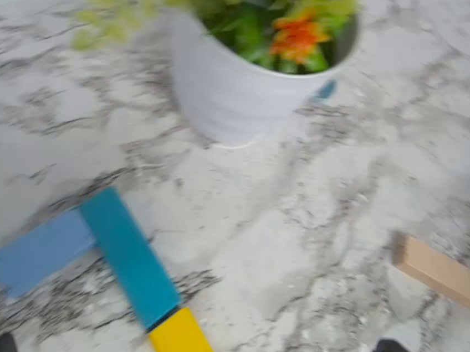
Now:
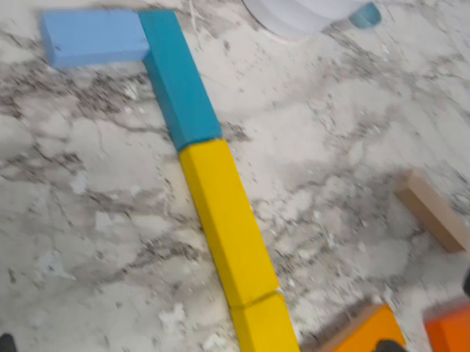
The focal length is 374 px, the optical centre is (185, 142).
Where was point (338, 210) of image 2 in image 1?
[329, 317]
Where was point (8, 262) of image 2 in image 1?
out of view
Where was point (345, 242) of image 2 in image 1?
out of view
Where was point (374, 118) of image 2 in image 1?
[357, 185]
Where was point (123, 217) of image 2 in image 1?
out of view
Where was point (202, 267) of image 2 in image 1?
out of view
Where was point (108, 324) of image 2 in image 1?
out of view
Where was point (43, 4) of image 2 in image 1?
out of view
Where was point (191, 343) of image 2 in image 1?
out of view
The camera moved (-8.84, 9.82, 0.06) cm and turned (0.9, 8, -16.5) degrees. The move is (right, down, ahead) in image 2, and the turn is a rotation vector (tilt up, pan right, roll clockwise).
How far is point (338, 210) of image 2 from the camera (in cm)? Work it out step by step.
In image 1: (329, 317)
Lens distortion: small, but non-square pixels can throw off triangulation
Depth by eye: about 28.7 cm
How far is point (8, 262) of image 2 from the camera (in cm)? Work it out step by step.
In image 1: out of view, so can't triangulate
Depth by eye: about 17.6 cm
